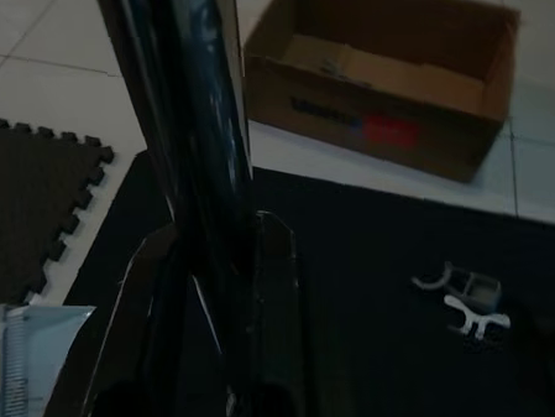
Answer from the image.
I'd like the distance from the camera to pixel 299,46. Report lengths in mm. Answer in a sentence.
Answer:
Pixel 299,46 is at a depth of 1112 millimetres.
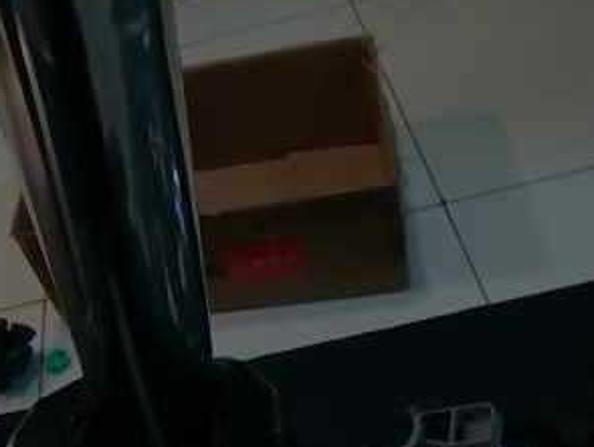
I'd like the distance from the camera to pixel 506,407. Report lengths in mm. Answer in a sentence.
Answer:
Pixel 506,407 is at a depth of 872 millimetres.
